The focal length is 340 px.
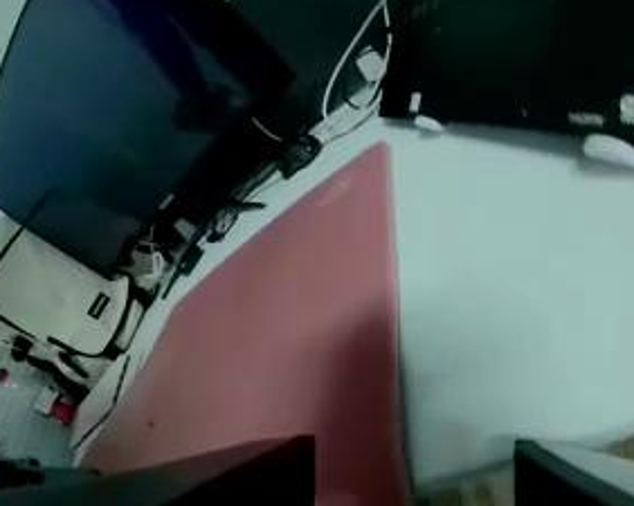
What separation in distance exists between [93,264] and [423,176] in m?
0.751

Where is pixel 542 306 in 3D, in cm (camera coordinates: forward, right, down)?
(11.1, 8.6, 2.1)

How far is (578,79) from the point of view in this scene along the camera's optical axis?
0.118 m

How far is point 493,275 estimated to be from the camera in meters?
0.139

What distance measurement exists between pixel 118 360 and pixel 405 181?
0.559 m

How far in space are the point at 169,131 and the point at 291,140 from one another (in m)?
0.183

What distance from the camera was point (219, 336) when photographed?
24.9 cm

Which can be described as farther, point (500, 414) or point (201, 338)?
point (201, 338)

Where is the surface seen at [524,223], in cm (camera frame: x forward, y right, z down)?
(14.2, 9.8, -1.6)

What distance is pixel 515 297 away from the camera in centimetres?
12.3

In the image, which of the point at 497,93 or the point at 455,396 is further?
the point at 497,93

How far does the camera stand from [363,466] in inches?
4.34

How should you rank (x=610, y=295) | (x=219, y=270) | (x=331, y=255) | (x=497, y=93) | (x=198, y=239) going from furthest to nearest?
(x=198, y=239) > (x=219, y=270) > (x=331, y=255) > (x=497, y=93) > (x=610, y=295)

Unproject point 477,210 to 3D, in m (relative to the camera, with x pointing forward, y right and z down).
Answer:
(0.173, 0.088, -0.025)

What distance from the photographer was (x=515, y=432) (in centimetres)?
9.2

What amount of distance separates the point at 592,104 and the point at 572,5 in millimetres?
59

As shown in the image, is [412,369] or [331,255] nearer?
[412,369]

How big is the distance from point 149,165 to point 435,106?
1.534ft

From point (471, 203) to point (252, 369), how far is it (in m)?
0.153

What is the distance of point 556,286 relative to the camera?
0.111m

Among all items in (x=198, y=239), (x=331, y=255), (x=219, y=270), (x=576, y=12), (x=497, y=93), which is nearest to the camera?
(x=576, y=12)

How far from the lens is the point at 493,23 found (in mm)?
178

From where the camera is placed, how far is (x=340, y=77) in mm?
541
